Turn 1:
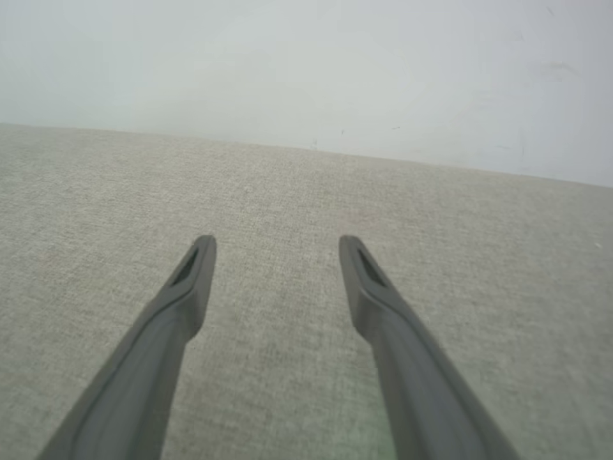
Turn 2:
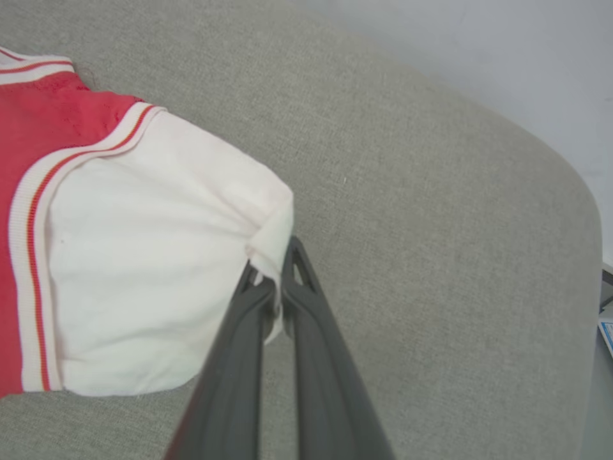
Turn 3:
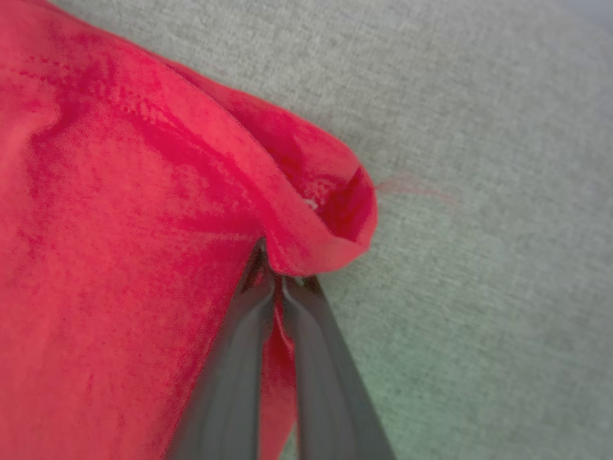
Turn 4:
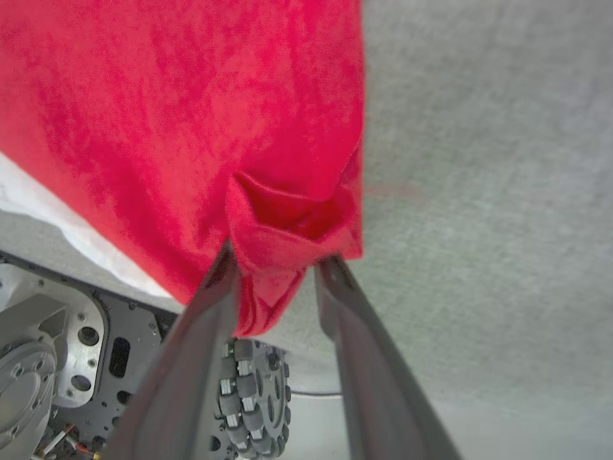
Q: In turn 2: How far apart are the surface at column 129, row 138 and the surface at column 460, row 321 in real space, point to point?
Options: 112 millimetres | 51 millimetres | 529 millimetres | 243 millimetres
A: 243 millimetres
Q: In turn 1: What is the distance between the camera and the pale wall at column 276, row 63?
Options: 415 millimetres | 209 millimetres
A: 415 millimetres
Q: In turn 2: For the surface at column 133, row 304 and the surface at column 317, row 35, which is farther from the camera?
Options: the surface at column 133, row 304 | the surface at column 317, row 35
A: the surface at column 317, row 35
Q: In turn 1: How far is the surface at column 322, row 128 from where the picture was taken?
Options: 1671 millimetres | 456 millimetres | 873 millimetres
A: 456 millimetres
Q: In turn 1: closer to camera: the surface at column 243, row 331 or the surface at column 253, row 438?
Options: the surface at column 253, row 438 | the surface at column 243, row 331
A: the surface at column 253, row 438
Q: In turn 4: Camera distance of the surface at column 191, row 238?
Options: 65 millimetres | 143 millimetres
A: 143 millimetres
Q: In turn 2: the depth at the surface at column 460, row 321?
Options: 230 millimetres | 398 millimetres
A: 230 millimetres
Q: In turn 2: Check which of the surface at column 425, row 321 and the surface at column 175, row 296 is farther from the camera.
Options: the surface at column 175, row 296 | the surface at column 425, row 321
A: the surface at column 425, row 321
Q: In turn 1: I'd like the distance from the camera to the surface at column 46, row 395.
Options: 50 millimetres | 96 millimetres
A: 96 millimetres
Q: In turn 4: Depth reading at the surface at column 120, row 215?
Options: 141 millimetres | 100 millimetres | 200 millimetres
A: 141 millimetres
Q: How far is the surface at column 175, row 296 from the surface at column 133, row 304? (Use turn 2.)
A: 21 millimetres
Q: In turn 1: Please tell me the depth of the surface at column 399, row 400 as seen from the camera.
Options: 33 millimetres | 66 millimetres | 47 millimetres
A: 66 millimetres
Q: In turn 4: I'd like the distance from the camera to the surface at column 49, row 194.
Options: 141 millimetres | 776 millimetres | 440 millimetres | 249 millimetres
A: 141 millimetres
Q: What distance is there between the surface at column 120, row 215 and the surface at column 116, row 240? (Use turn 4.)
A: 13 millimetres
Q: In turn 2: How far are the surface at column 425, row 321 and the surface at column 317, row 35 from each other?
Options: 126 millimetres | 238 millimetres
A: 238 millimetres
